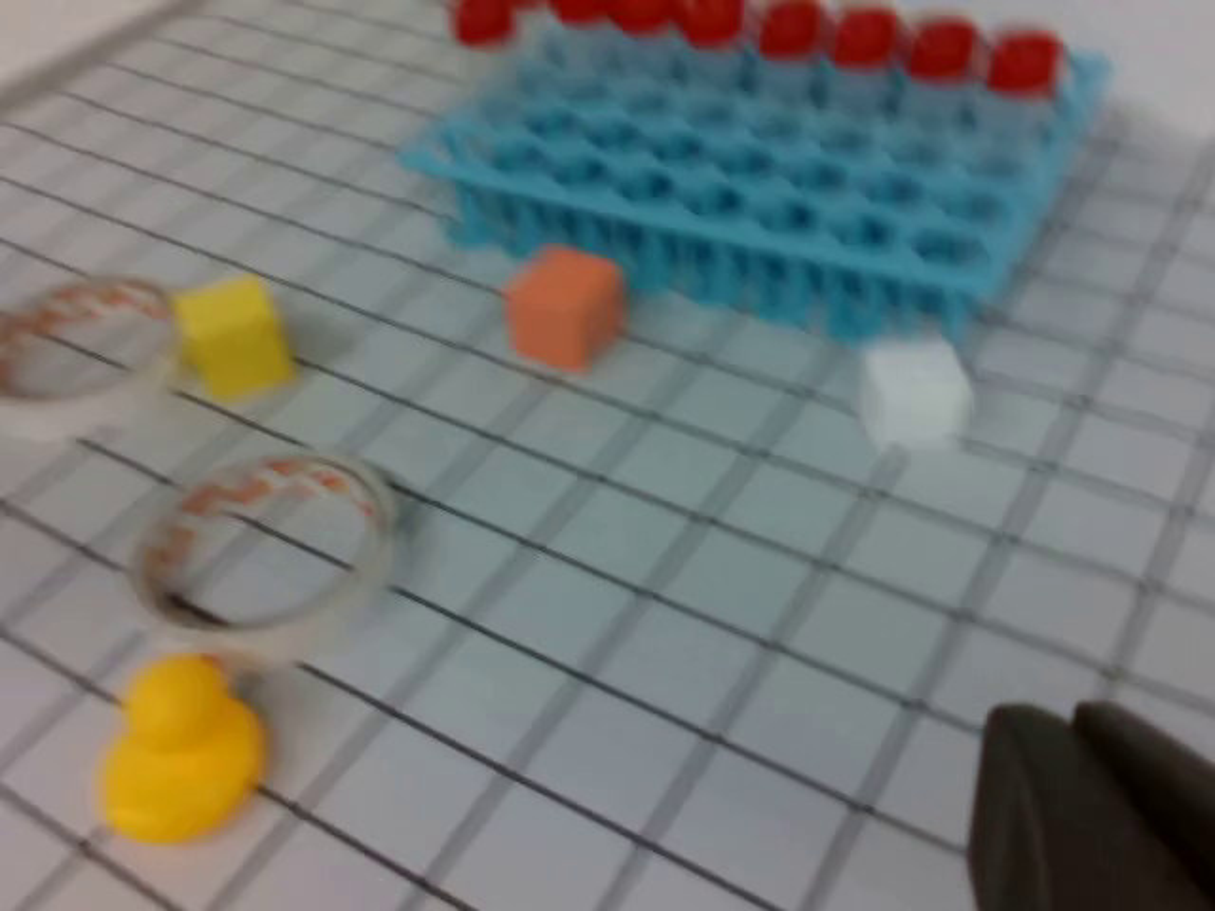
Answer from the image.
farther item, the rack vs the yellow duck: the rack
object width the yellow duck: 4cm
